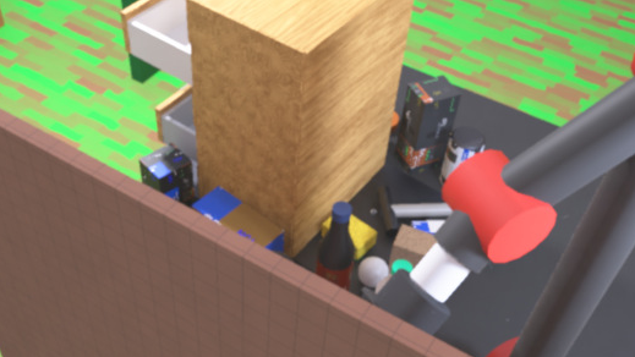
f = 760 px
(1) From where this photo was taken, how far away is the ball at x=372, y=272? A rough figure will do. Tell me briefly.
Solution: Roughly 4 ft.
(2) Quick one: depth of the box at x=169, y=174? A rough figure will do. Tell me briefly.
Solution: Estimated at 4 ft.
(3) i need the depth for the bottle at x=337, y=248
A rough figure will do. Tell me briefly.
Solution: 4 ft from the camera.
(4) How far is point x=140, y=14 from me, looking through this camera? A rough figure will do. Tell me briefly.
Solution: I'd say 4 ft.
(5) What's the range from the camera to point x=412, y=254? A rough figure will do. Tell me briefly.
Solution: About 4 ft.
